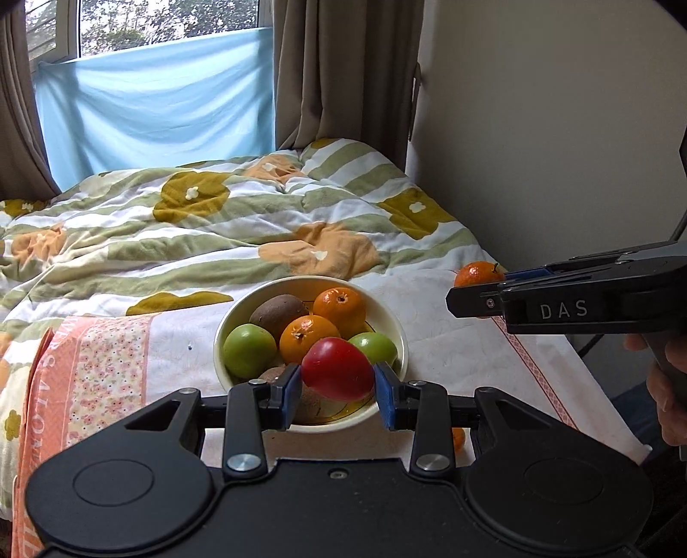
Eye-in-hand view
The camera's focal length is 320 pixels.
What is the distance between the cream bowl at x=306, y=287 and the red tomato at x=335, y=368, measured point to point?
The actual distance between the cream bowl at x=306, y=287 and the red tomato at x=335, y=368 is close to 25.5 centimetres.
Width across the red tomato, please.
The real-world width of the red tomato is close to 3.3 centimetres.
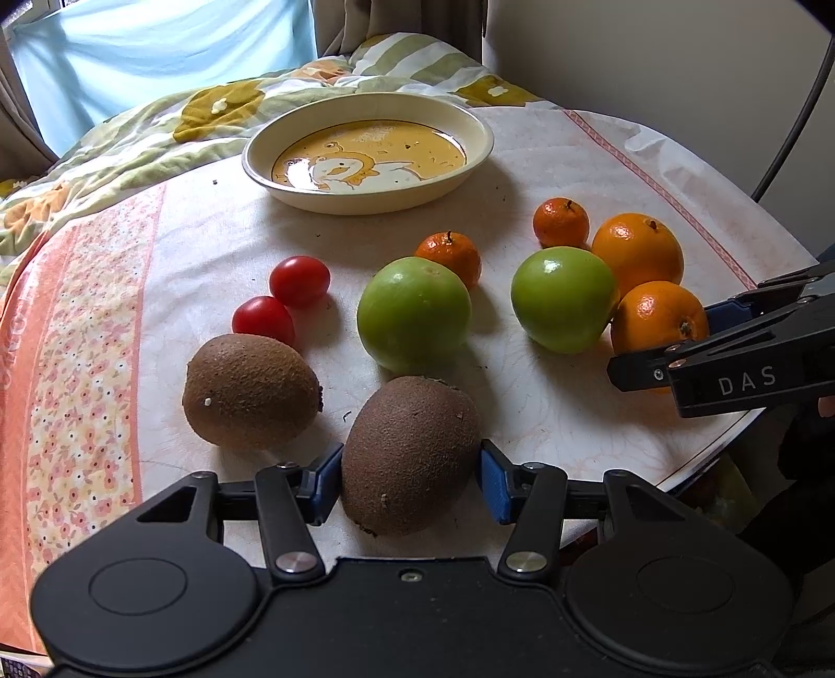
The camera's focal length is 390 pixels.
What is the distance between the brown kiwi at x=413, y=443 and the green fruit at x=563, y=290, measured point to point?
The actual distance between the brown kiwi at x=413, y=443 and the green fruit at x=563, y=290 is close to 9.8 centimetres.
Width across the brown kiwi at x=413, y=443, please.
The real-world width of the brown kiwi at x=413, y=443 is close to 4.3 centimetres.
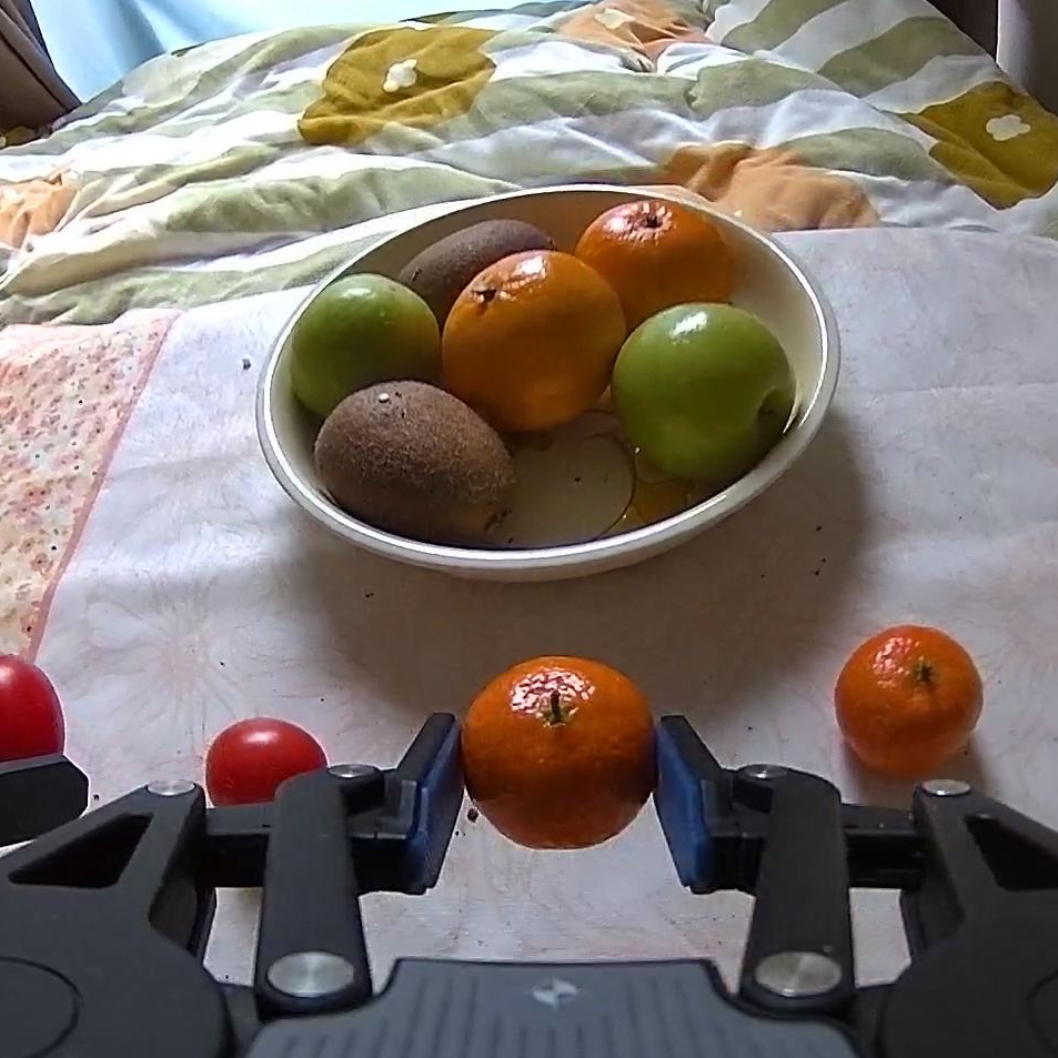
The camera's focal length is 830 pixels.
Width across the big orange at x=554, y=745, please.
The real-world width of the big orange at x=554, y=745 is close to 2.9 centimetres.
